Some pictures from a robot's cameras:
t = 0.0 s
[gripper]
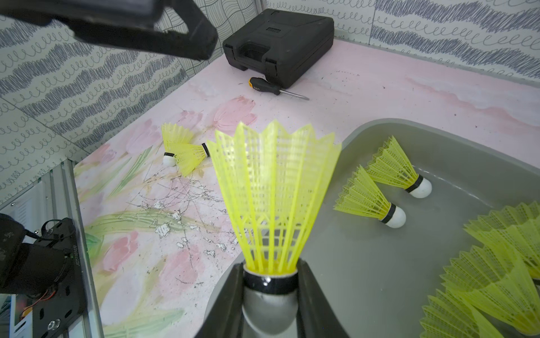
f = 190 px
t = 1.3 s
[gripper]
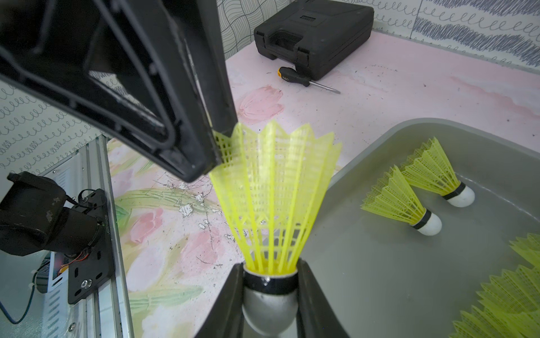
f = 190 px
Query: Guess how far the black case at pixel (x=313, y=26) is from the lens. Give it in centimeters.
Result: 42.5 centimeters.
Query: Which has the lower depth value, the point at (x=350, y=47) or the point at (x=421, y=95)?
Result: The point at (x=421, y=95).
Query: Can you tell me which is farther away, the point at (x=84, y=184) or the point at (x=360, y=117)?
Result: The point at (x=84, y=184).
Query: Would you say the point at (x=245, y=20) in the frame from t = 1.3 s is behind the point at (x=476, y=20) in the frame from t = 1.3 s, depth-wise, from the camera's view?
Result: Yep.
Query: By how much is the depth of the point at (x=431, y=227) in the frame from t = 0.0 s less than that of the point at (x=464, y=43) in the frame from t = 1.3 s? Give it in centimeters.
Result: 14.2 centimeters.
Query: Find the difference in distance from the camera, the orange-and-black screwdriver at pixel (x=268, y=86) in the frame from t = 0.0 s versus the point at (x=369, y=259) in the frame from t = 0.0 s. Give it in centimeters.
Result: 20.1 centimeters.
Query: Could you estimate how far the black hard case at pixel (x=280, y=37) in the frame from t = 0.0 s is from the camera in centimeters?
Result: 44.1 centimeters.
